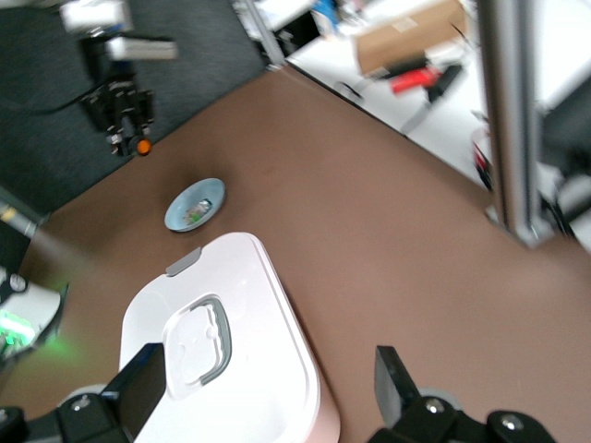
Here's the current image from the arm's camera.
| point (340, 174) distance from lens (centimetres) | 78.3 |
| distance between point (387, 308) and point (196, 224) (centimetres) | 54.7 |
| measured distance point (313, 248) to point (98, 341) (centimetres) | 51.7 |
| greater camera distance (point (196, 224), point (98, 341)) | point (196, 224) |
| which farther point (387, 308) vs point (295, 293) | point (295, 293) |
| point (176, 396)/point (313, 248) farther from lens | point (313, 248) |
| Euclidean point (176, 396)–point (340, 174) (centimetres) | 54.2 |
